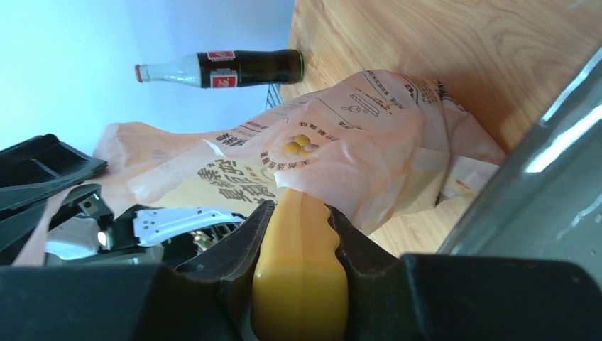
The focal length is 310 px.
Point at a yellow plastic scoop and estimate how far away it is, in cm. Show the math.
Pixel: (299, 303)
Endpoints: (257, 264), (341, 264)
Apparent span = 341 − 257 = 84 px
Physical span ≈ 2.1 cm
Depth = focal length × physical span / apparent span = 310 × 2.1 / 84 = 7.8 cm
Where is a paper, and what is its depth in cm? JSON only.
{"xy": [381, 129], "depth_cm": 20.1}
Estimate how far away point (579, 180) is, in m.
0.173
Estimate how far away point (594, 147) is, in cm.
15.7
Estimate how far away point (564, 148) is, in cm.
11.7
